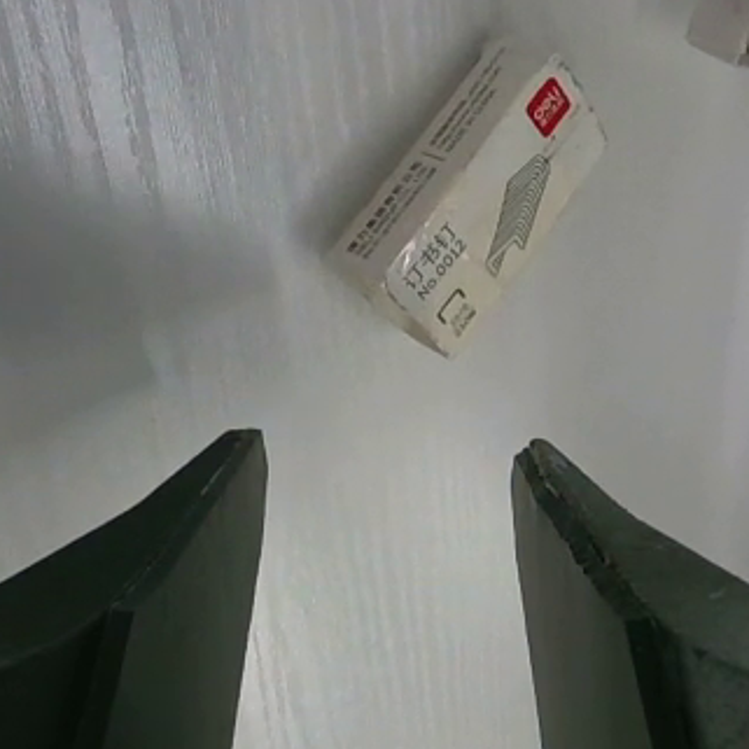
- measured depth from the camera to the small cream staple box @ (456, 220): 16 centimeters
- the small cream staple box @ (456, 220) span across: 3 centimeters
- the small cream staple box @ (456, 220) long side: 6 centimeters
